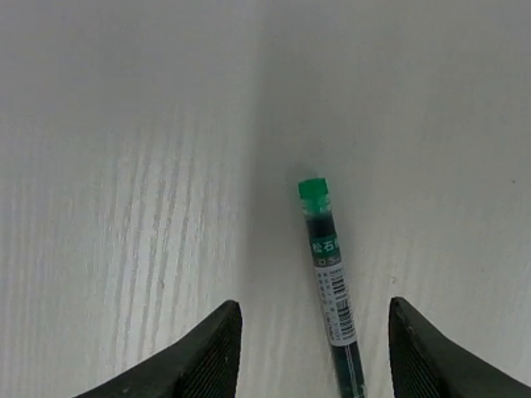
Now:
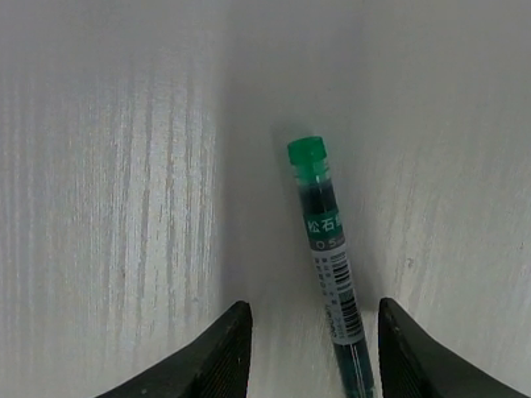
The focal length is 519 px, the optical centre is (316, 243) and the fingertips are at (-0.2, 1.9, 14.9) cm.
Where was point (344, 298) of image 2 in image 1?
[340, 306]
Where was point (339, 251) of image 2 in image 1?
[337, 267]
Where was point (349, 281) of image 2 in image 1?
[345, 292]
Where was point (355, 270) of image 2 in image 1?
[349, 284]
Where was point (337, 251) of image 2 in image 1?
[335, 267]
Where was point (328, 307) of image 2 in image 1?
[327, 314]
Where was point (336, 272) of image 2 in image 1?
[334, 284]
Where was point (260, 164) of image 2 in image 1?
[276, 198]
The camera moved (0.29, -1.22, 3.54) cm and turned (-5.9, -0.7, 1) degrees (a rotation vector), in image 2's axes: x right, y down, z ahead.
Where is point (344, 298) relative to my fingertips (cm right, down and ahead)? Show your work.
In image 1: (340, 306)
Lens distortion: small
Corrected for the turn = (340, 306) rotated by (5.9, 0.7, -1) degrees = (347, 252)
Parallax in y = 252 − 298 = -46 px
Pixels from centre = 252 − 243 = 9 px
Depth = (focal length × move down − pixels from centre × move ahead) / parallax = (519 × (-1.22) − 9 × 3.54) / (-46) = (-633.18 − 31.86) / (-46) = -665.04 / (-46) = 14.5 cm
Right of the camera = (x − centre x) × depth / focal length = (344 − 316) × 14.5 / 519 = 0.8 cm
Down from the camera = (y − centre y) × depth / focal length = (298 − 243) × 14.5 / 519 = 1.5 cm
Offset = (right, down, depth) − fingertips = (0.8, 1.5, 14.5) − (-0.2, 1.9, 14.9) = (1.0, -0.4, -0.4) cm
Between the fingers? yes
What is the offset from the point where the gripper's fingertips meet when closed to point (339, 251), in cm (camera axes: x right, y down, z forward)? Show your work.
In image 1: (337, 267)
Lens distortion: small
Corrected for the turn = (337, 267) rotated by (5.9, 0.7, -1) degrees = (343, 213)
Parallax in y = 213 − 251 = -38 px
Pixels from centre = 213 − 243 = -30 px
Depth = (focal length × move down − pixels from centre × move ahead) / parallax = (519 × (-1.22) − (-30) × 3.54) / (-38) = (-633.18 − (-106.2)) / (-38) = -526.98 / (-38) = 13.9 cm
Right of the camera = (x − centre x) × depth / focal length = (339 − 316) × 13.9 / 519 = 0.6 cm
Down from the camera = (y − centre y) × depth / focal length = (251 − 243) × 13.9 / 519 = 0.2 cm
Offset = (right, down, depth) − fingertips = (0.6, 0.2, 13.9) − (-0.2, 1.9, 14.9) = (0.8, -1.7, -1.0) cm
Between the fingers? no
